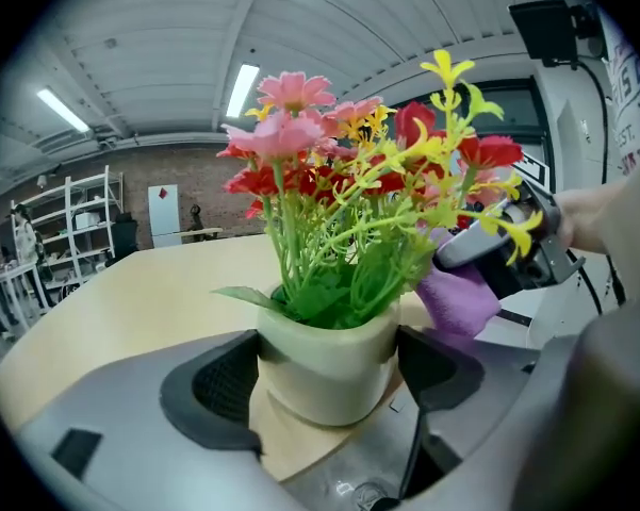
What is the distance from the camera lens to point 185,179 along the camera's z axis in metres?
2.72

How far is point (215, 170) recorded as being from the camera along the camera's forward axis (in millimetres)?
3042

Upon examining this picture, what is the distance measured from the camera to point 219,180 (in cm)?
314.6

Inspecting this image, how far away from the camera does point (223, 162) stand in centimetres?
308.3

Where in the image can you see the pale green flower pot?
(329, 360)
